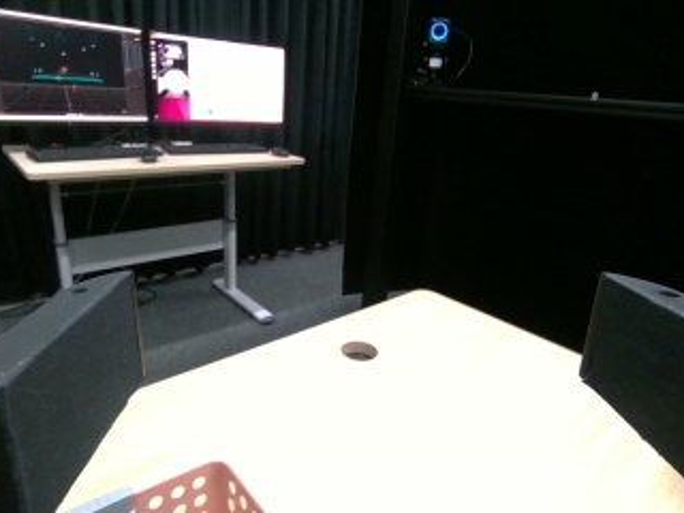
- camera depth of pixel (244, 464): 0.43 metres
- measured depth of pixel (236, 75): 2.05 metres
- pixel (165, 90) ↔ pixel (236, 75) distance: 0.33 metres
